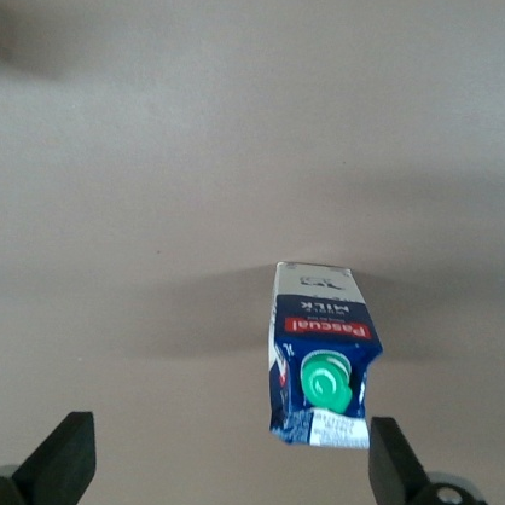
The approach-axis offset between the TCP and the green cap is 127 millimeters.
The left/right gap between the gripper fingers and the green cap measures 50 millimeters to the right.
